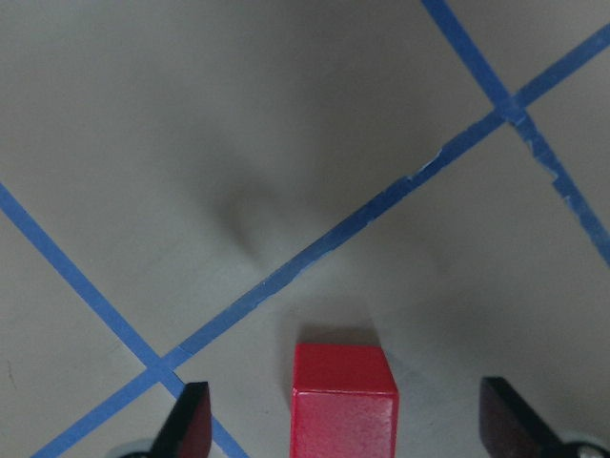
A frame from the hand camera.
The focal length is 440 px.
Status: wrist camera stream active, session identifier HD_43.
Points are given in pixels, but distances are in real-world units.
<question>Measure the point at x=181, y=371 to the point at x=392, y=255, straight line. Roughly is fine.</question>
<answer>Just about 13 centimeters.</answer>
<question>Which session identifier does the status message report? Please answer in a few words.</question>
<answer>HD_43</answer>
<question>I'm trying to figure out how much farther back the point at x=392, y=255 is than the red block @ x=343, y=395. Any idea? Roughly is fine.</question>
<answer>I'd say 4 centimeters.</answer>
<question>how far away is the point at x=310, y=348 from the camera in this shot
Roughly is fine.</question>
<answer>Somewhere near 24 centimeters.</answer>
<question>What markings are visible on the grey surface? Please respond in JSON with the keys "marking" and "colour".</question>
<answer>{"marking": "crossing straight lines", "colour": "blue"}</answer>
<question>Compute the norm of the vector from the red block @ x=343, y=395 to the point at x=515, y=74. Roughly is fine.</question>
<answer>About 17 centimeters, straight-line.</answer>
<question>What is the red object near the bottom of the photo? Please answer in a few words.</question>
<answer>A rectangular block</answer>
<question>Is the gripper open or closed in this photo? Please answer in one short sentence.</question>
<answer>The gripper is open.</answer>
